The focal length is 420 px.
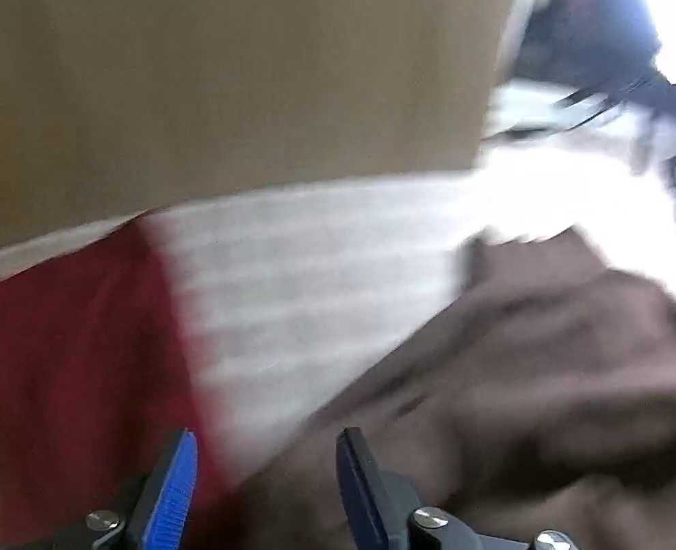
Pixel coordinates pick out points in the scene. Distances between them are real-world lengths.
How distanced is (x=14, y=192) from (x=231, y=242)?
0.687 feet

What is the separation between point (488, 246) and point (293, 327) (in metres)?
0.193

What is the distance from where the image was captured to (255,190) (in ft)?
1.265

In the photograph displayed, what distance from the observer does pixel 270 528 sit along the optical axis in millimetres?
235

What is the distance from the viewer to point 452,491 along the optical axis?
0.240 m

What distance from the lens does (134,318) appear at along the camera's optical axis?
0.286m

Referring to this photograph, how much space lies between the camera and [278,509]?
0.240 m

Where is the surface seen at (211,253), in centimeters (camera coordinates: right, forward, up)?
(-10.6, 34.5, 2.0)

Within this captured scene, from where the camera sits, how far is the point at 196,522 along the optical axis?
0.726ft

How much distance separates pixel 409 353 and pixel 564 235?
0.766ft

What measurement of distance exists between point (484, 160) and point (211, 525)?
1.452 feet

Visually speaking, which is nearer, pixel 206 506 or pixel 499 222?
pixel 206 506

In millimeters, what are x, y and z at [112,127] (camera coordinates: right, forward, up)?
(-177, 294, 127)

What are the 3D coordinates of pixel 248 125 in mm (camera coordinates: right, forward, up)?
(-73, 341, 130)

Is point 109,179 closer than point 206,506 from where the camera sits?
No

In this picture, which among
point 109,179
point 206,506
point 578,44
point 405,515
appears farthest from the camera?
point 578,44

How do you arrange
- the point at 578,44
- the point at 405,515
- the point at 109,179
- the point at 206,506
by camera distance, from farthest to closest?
the point at 578,44
the point at 109,179
the point at 206,506
the point at 405,515

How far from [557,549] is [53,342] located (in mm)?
326

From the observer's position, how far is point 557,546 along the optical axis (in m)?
0.064

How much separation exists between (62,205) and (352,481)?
359 millimetres

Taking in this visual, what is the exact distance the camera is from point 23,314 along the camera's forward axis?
0.868 ft

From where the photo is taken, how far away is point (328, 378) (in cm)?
30.0

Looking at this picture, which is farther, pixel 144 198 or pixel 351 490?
pixel 144 198
